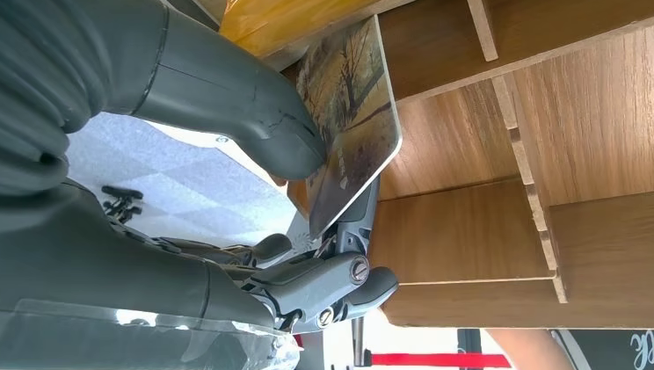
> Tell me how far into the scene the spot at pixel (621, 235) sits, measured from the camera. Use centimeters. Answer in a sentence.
The spot at pixel (621, 235) is at a depth of 18.3 centimeters.
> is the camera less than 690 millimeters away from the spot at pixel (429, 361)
No
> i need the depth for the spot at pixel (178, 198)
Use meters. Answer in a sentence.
From the lens, the spot at pixel (178, 198) is about 2.610 meters away.
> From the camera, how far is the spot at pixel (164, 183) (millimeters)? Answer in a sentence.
The camera sees the spot at pixel (164, 183) at a depth of 2395 millimeters.
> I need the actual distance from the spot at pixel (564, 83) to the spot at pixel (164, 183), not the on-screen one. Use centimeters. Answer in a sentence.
The distance of the spot at pixel (564, 83) from the spot at pixel (164, 183) is about 250.3 centimeters.
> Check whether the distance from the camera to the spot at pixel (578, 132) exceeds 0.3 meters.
No
